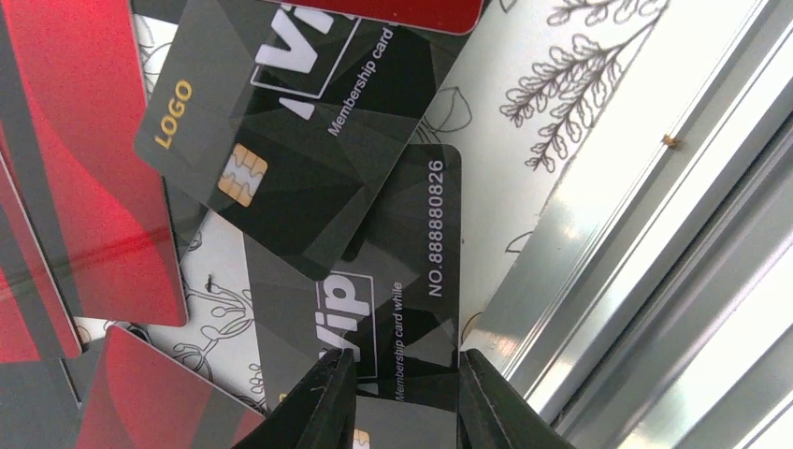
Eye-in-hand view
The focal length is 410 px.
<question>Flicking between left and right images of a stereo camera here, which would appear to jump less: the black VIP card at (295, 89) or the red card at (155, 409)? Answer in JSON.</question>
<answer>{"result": "the red card"}</answer>
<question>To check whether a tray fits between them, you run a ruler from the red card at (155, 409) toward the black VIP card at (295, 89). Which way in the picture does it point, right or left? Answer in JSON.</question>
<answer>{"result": "right"}</answer>
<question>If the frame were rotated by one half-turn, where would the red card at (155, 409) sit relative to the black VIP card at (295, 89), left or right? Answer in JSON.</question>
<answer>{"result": "right"}</answer>
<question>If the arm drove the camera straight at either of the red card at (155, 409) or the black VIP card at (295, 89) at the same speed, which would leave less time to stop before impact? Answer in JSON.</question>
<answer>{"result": "the black VIP card"}</answer>
